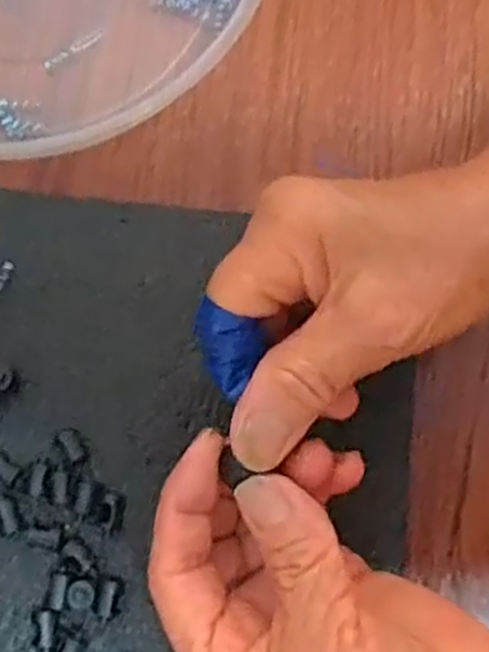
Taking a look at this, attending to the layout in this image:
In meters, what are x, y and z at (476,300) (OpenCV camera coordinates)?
(0.066, -0.008, 0.231)

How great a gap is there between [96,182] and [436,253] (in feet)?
0.551

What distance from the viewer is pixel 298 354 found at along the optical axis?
0.234m

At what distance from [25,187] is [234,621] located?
197 millimetres

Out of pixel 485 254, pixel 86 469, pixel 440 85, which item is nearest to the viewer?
pixel 485 254

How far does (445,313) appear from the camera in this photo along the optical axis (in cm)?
22.8

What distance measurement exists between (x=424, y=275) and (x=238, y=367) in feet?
0.209

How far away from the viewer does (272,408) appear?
23.5cm

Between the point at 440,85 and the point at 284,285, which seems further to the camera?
the point at 440,85

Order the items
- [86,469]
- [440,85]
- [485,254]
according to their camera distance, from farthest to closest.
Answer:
[440,85] → [86,469] → [485,254]

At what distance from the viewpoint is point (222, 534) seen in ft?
0.872

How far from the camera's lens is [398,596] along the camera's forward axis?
25.6cm

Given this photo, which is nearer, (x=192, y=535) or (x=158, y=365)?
(x=192, y=535)

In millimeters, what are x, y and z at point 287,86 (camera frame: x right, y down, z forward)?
(19, -109, 356)

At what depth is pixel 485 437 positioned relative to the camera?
12.54 inches

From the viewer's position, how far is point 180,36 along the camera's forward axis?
35.5cm

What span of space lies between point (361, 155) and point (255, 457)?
0.167m

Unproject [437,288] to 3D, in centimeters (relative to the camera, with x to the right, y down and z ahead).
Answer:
(5.4, -1.1, 22.6)

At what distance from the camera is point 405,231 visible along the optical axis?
22.5cm

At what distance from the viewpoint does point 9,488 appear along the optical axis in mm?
295

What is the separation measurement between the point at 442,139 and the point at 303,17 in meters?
0.087

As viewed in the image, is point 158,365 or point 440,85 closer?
point 158,365
